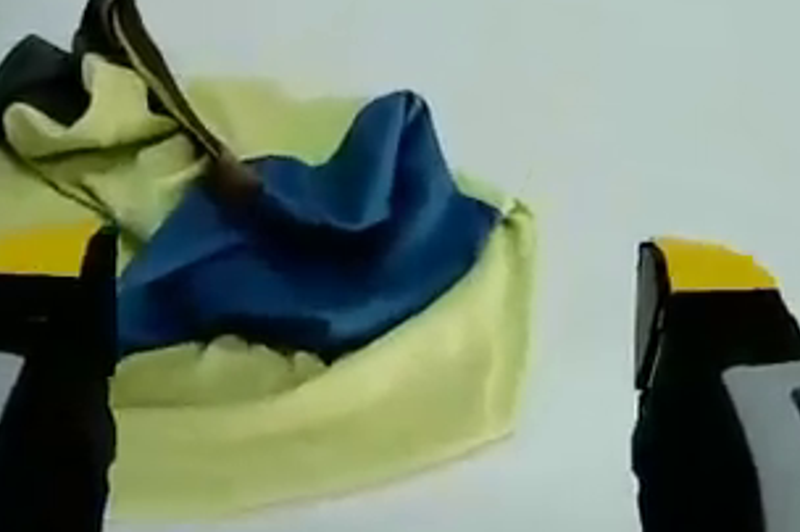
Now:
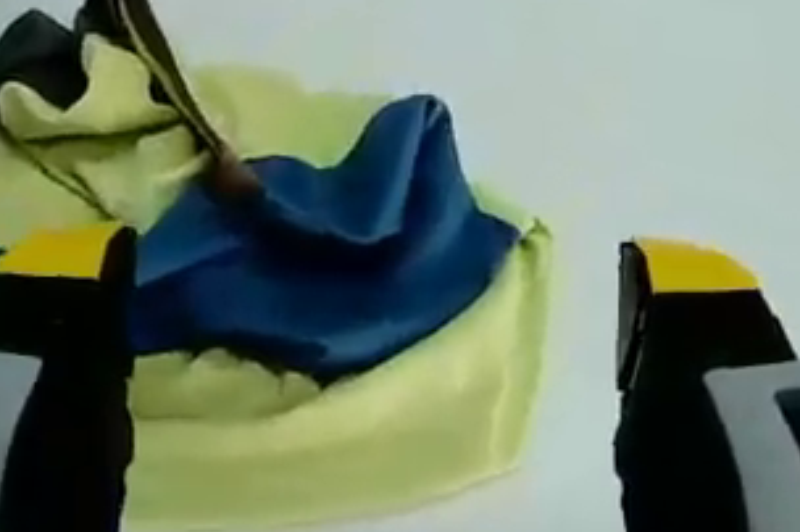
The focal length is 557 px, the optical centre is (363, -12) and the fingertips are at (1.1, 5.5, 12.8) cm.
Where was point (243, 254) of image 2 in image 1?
[245, 247]
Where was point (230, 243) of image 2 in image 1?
[232, 239]
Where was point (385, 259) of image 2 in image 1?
[376, 244]
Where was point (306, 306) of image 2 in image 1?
[307, 292]
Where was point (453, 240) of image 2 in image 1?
[438, 223]
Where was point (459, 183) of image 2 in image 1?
[440, 170]
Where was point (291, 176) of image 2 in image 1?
[286, 174]
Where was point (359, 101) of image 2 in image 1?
[346, 102]
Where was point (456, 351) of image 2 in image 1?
[447, 325]
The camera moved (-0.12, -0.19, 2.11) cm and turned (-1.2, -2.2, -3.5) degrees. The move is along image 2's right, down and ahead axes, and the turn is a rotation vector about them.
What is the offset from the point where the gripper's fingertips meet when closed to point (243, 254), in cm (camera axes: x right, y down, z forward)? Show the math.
Match in image 1: (245, 247)
Lens distortion: significant, but it mostly cancels in the depth
With the camera's turn undone = (245, 247) rotated by (1.2, 2.2, 3.5) degrees = (253, 224)
Parallax in y = 224 - 254 = -30 px
Pixels from centre = 224 - (-12) = 236 px
Depth = (focal length * move down - pixels from centre * move ahead) / parallax = (557 * (-0.19) - 236 * 2.11) / (-30) = (-105.83 - 497.96) / (-30) = -603.79 / (-30) = 20.1 cm
Right of the camera: about -4.8 cm
Down from the camera: about 10.6 cm
Offset = (right, down, depth) - fingertips = (-4.8, 10.6, 20.1) - (1.1, 5.5, 12.8) = (-5.9, 5.1, 7.3) cm
If I closed now, would that point be between the fingertips? no
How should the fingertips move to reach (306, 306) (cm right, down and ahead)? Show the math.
Match in image 1: (307, 292)
Lens distortion: too large to triangulate
Depth: about 17.5 cm
Right of the camera: about -2.0 cm
Down from the camera: about 11.3 cm
Offset = (right, down, depth) - fingertips = (-2.0, 11.3, 17.5) - (1.1, 5.5, 12.8) = (-3.1, 5.8, 4.7) cm
If I closed now, would that point be between the fingertips? no
